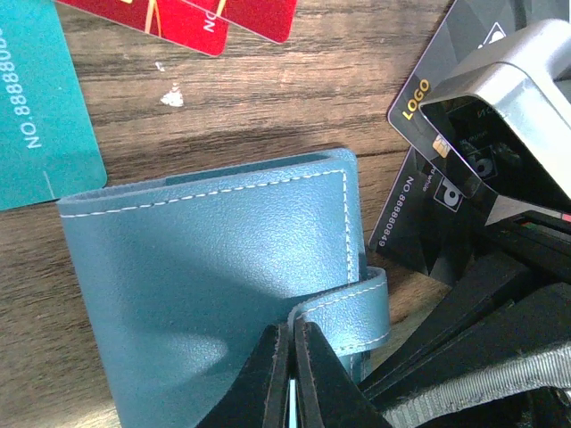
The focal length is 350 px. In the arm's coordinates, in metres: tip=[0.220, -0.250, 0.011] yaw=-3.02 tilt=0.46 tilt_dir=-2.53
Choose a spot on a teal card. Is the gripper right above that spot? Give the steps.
Teal card: pixel (50, 158)
Spot straight below the gripper: (270, 317)
Error right in the image ≈ -0.051 m
Error up in the image ≈ 0.052 m
Image right, in the arm's axes = (cos(yaw), sin(yaw)) = (cos(-3.02), sin(-3.02)) = (-0.993, -0.121)
Image up, in the arm's axes = (-sin(yaw), cos(yaw)) = (0.121, -0.993)
Move = error right * image right + error up * image up = -0.051 * (-0.993, -0.121) + 0.052 * (0.121, -0.993) = (0.057, -0.045) m
Goal = tip + move = (0.220, -0.250) + (0.057, -0.045) = (0.277, -0.295) m
Length of the move = sqrt(0.057^2 + (-0.045)^2) = 0.073 m
Lined up (within 0.02 m)? 0.073 >= 0.02, so no
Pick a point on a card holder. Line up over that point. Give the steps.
Card holder: pixel (193, 260)
Spot straight below the gripper: (270, 317)
Error right in the image ≈ -0.025 m
Error up in the image ≈ 0.028 m
Image right, in the arm's axes = (cos(yaw), sin(yaw)) = (cos(-3.02), sin(-3.02)) = (-0.993, -0.121)
Image up, in the arm's axes = (-sin(yaw), cos(yaw)) = (0.121, -0.993)
Move = error right * image right + error up * image up = -0.025 * (-0.993, -0.121) + 0.028 * (0.121, -0.993) = (0.028, -0.025) m
Goal = tip + move = (0.220, -0.250) + (0.028, -0.025) = (0.248, -0.275) m
Length of the move = sqrt(0.028^2 + (-0.025)^2) = 0.038 m
Lined up to begin with (within 0.02 m)? 0.038 >= 0.02, so no
